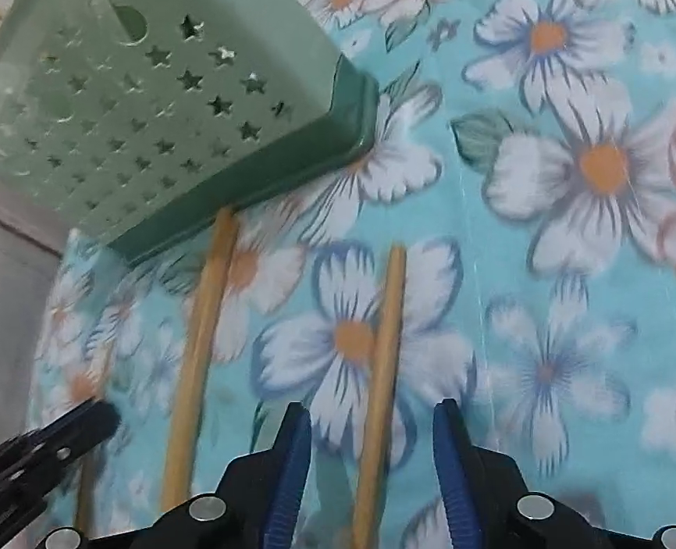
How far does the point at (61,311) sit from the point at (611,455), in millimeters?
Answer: Estimated: 321 millimeters.
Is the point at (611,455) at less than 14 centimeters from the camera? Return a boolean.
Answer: true
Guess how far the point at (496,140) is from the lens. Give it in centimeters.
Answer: 14.2 centimeters, roughly.
